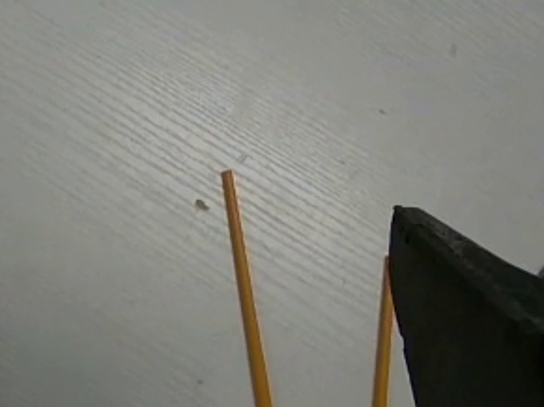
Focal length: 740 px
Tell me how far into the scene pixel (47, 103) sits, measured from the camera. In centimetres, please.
32.8cm.
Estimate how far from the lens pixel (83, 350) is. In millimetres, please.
325mm.
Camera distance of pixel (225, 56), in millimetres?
350mm.
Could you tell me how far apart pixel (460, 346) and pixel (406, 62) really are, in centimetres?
28.1cm.
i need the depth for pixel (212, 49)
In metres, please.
0.349m.
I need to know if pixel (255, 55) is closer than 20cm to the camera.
No.
